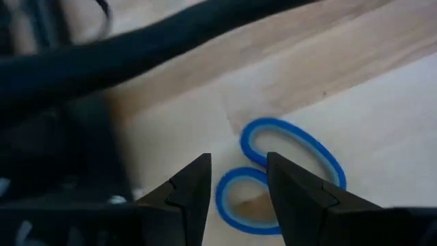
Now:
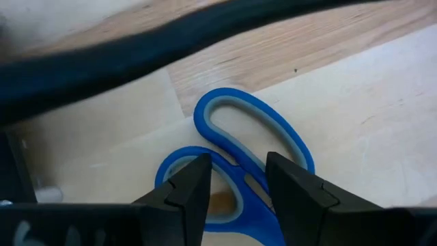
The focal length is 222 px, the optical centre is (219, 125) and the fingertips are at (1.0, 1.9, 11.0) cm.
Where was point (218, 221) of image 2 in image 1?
[266, 226]
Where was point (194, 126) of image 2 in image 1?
[241, 150]
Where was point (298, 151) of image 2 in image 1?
[330, 166]
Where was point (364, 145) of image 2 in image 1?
[389, 156]
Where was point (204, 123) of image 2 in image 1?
[249, 147]
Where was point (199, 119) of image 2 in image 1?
[245, 144]
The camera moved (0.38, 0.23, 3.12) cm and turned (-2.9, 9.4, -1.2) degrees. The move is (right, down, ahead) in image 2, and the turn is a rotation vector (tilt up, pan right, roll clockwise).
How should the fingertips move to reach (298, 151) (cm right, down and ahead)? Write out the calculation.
Match in image 1: (330, 166)
Lens distortion: small
With the camera's turn undone = (330, 166) rotated by (2.9, -9.4, 1.2) degrees = (286, 154)
Disparity in x = 286 - 298 = -12 px
Pixels from centre = 286 - 219 = 67 px
Depth = (focal length × move right - pixels from centre × move ahead) / disparity = (222 × 0.38 - 67 × 3.12) / (-12) = (84.36 - 209.04) / (-12) = -124.68 / (-12) = 10.4 cm
Right of the camera = (x - centre x) × depth / focal length = (298 - 219) × 10.4 / 222 = 3.7 cm
Down from the camera = (y - centre y) × depth / focal length = (151 - 125) × 10.4 / 222 = 1.2 cm
From the fingertips = (right, down, depth) - fingertips = (3.7, 1.2, 10.4) - (1.0, 1.9, 11.0) = (2.7, -0.7, -0.6) cm
Would closing now pinch that exact spot? maybe
